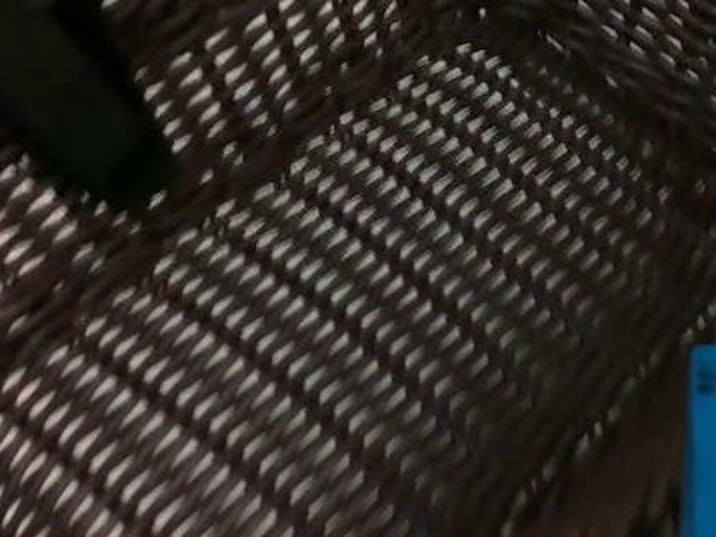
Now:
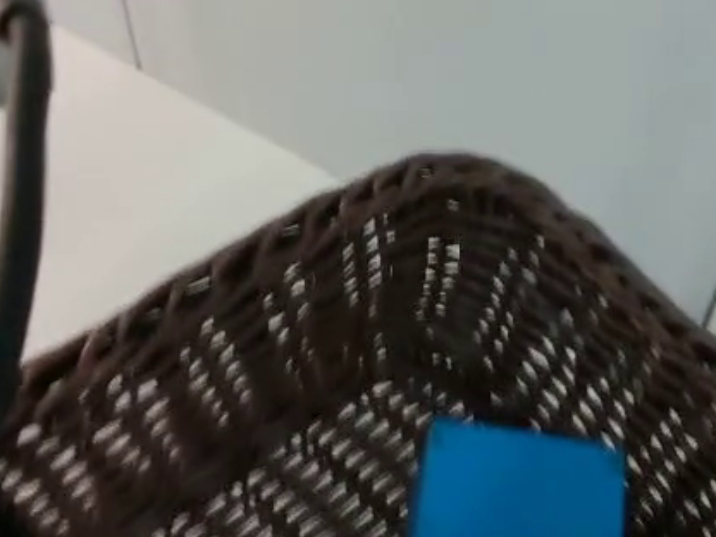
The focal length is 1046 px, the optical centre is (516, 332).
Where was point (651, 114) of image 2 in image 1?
out of view
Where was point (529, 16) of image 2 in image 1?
out of view
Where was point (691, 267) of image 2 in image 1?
hidden
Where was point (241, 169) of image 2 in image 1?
out of view
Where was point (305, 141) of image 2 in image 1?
out of view
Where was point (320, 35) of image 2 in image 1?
out of view
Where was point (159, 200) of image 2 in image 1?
out of view
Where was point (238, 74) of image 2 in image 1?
out of view
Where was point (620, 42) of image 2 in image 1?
out of view
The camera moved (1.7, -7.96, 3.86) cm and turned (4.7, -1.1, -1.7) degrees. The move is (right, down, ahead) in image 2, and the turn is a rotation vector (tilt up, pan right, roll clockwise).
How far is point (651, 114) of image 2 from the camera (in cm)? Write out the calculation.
In image 1: out of view, so can't triangulate
Estimated depth: about 47.2 cm
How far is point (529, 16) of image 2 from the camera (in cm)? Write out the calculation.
In image 1: out of view, so can't triangulate
Estimated depth: about 47.0 cm
